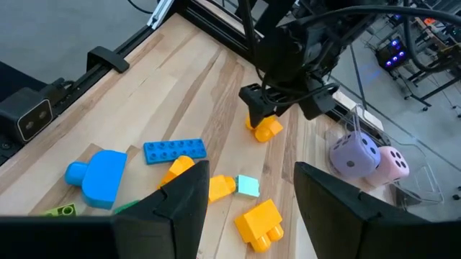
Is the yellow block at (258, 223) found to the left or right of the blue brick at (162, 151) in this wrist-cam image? right
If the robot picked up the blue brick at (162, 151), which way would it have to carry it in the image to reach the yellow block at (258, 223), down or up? down
